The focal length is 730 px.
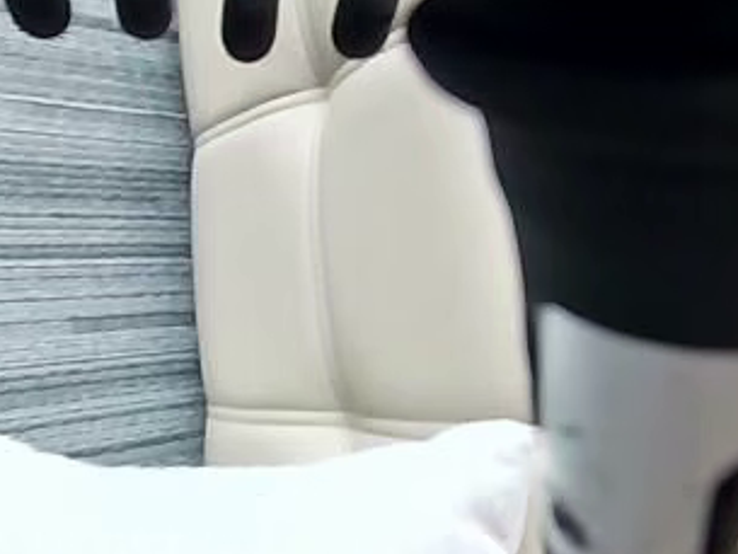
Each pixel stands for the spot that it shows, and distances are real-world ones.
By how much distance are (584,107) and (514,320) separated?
25.6 cm

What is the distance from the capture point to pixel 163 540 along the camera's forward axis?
0.287m

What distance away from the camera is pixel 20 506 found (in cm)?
32.3

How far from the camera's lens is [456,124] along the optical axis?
12.77 inches

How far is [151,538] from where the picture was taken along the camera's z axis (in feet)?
0.950

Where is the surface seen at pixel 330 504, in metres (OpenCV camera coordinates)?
(-0.016, 0.085, 0.287)

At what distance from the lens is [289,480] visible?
1.017ft

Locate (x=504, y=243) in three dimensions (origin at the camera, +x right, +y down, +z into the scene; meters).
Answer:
(0.053, -0.014, 0.309)

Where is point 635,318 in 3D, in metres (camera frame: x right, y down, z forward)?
(0.021, 0.003, 0.064)

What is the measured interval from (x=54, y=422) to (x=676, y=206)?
0.513 metres

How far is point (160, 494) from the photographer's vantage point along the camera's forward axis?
31.6 centimetres

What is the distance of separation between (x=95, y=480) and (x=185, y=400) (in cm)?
22.4

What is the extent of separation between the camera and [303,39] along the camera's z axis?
0.414m

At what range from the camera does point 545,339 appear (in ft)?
0.236

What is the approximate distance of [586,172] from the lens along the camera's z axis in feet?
0.190

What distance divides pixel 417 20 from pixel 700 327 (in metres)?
0.033
